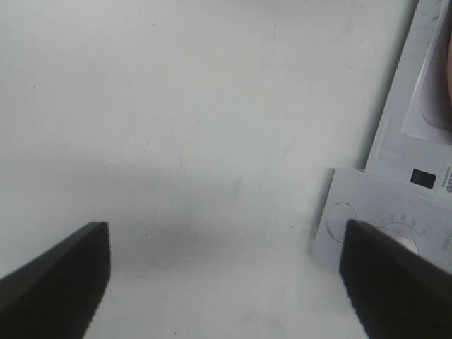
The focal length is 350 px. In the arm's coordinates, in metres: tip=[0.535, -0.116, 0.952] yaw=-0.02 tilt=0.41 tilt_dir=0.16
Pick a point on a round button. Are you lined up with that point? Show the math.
Round button: at (342, 212)
Spot straight below the gripper: (130, 133)
Error right in the image ~ 0.169 m
Error up in the image ~ -0.072 m
Image right, in the arm's axes = (cos(yaw), sin(yaw)) = (cos(-0.02), sin(-0.02)) = (1.000, -0.020)
Image up, in the arm's axes = (-sin(yaw), cos(yaw)) = (0.020, 1.000)
Move = error right * image right + error up * image up = 0.169 * (1.000, -0.020) + (-0.072) * (0.020, 1.000) = (0.168, -0.075) m
Goal = tip + move = (0.535, -0.116) + (0.168, -0.075) = (0.703, -0.191) m
Length of the move = sqrt(0.168**2 + (-0.075)**2) = 0.184 m
Lined up (within 0.02 m)? 0.184 >= 0.02, so no
